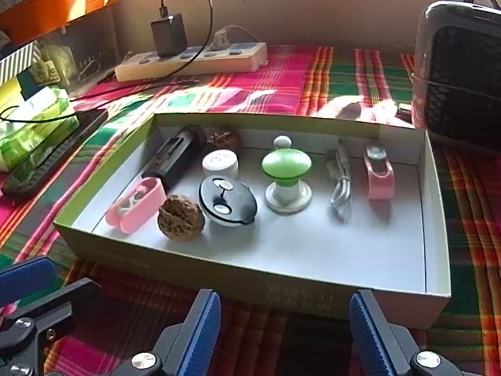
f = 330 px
Q1. If the pink holder at (142, 201) were slid straight up to the top edge of the photo, would it still be in the right half?
A: yes B: no
A1. B

Q2. Which side of the green knob is the walnut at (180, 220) not on, left or right?
A: right B: left
A2. A

Q3. Is the x-value of the walnut larger than that of the green knob in the image?
A: yes B: no
A3. B

